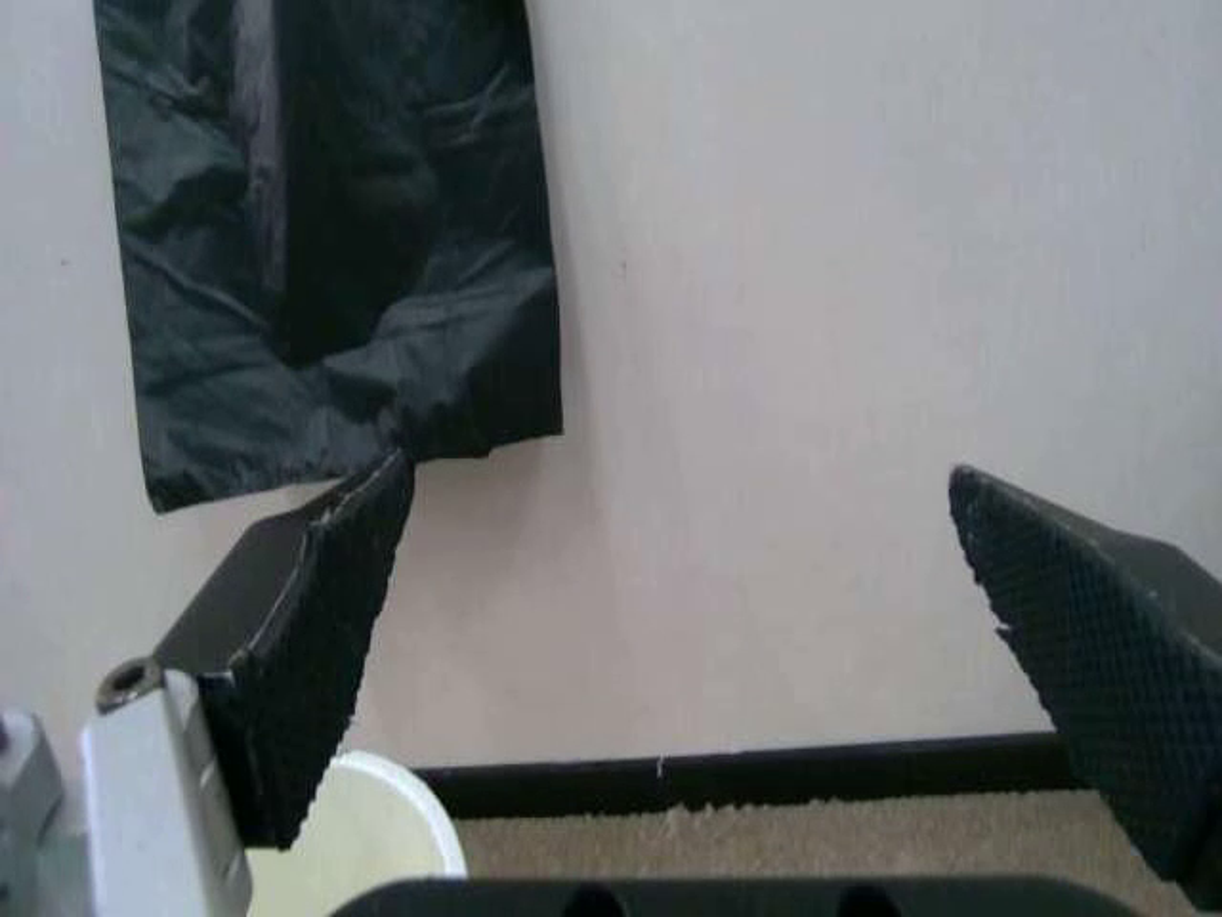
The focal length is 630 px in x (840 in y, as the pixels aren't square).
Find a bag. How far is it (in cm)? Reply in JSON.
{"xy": [337, 228], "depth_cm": 44.9}
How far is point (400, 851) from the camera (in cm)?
37.8
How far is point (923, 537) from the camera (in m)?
0.579
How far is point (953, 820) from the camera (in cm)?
63.8
